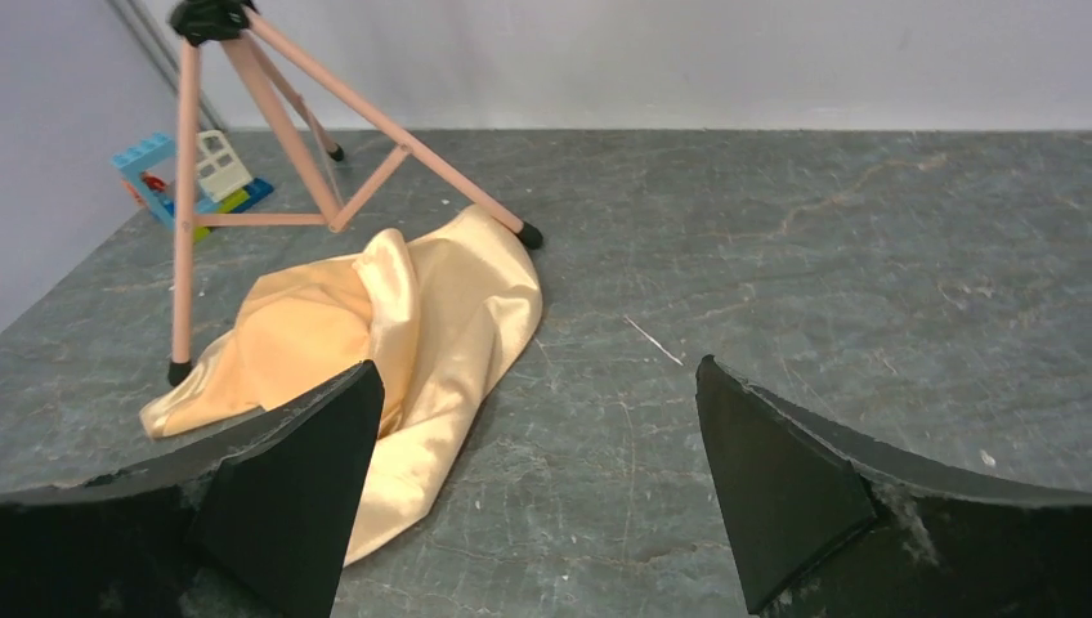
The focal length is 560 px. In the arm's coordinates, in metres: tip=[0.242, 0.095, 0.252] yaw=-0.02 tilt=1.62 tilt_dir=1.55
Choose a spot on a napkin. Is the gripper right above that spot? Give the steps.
Napkin: pixel (388, 335)
Where the gripper would land: (618, 611)
Error right in the image ≈ -0.164 m
Error up in the image ≈ 0.196 m
Image right, in the arm's axes = (cos(yaw), sin(yaw)) = (cos(-0.02), sin(-0.02)) = (1.000, -0.020)
Image up, in the arm's axes = (-sin(yaw), cos(yaw)) = (0.020, 1.000)
Move = error right × image right + error up × image up = -0.164 × (1.000, -0.020) + 0.196 × (0.020, 1.000) = (-0.160, 0.199) m
Target = tip + move = (0.242, 0.095) + (-0.160, 0.199) = (0.082, 0.294) m
Distance to move = √((-0.160)² + 0.199²) = 0.255 m
Lined up (within 0.02 m)? 0.255 ≥ 0.02, so no
